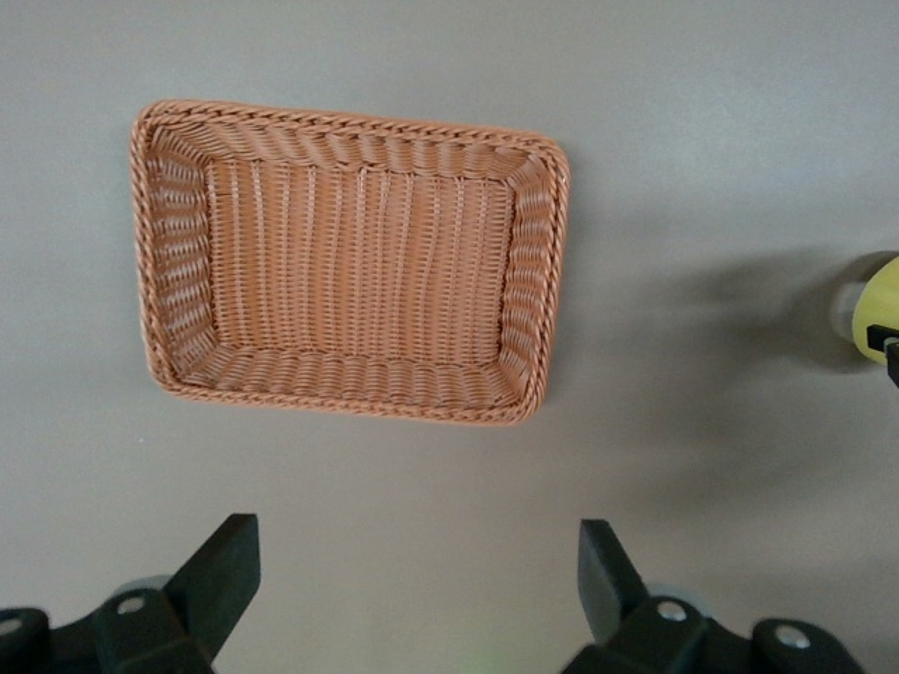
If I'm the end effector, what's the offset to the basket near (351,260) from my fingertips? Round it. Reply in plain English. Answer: To get to the basket: 3 inches left, 4 inches up and 14 inches forward.
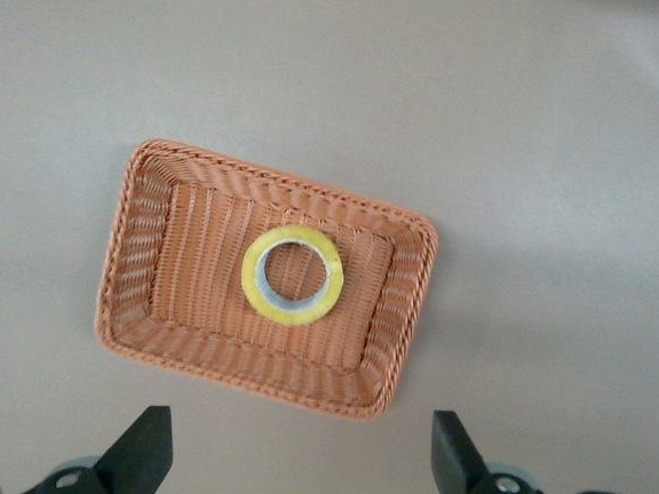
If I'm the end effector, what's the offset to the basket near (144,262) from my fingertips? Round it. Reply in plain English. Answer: To get to the basket near (144,262): 8 inches left, 1 inch up and 14 inches forward.
